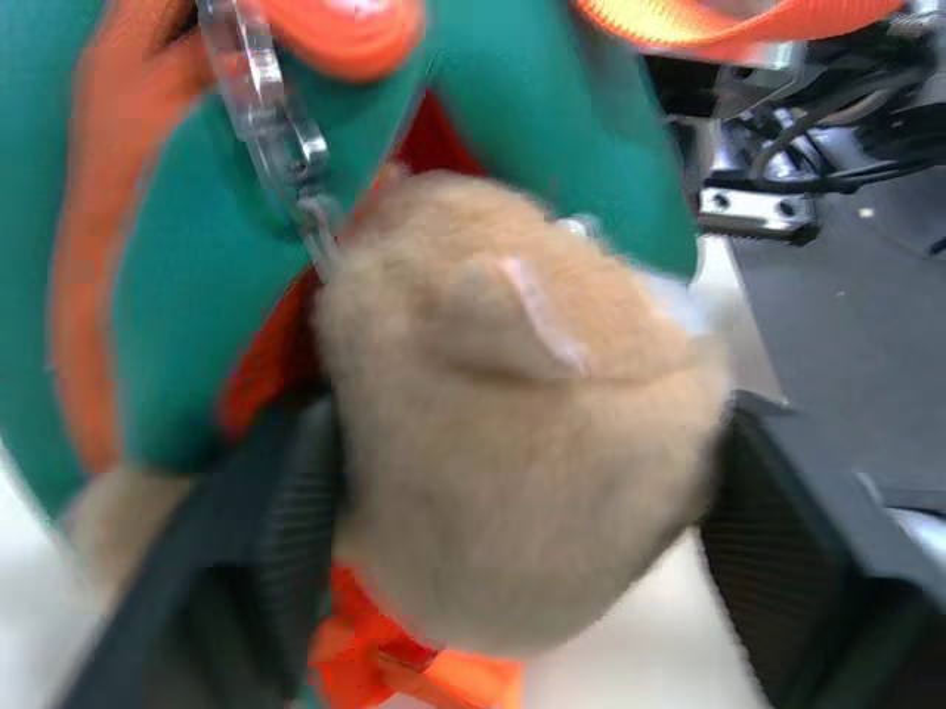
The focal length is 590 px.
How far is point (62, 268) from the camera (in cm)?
8.3
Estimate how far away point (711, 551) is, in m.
0.09
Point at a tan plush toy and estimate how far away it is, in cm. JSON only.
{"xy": [504, 473], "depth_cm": 6.9}
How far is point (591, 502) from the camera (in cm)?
7.1
